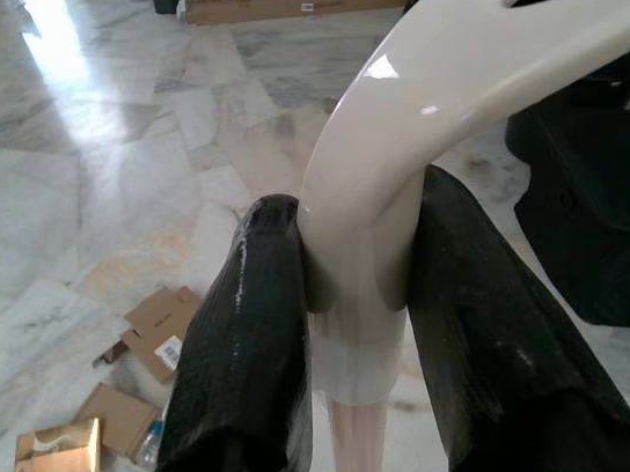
quick q: the surface at (163, 469) under 5 centimetres from the cam? Answer yes or no. No
Check which of the surface at (191, 219) and the surface at (550, 227) is farther from the camera. The more distant is the surface at (191, 219).
Give me the range from the camera to the surface at (90, 374). The depth is 83.9 centimetres.
camera to the surface at (466, 197) distance pls Approximately 8.3 centimetres.
Which would the camera see as farther away: the surface at (220, 171) or the surface at (129, 463)? The surface at (220, 171), it's more distant.
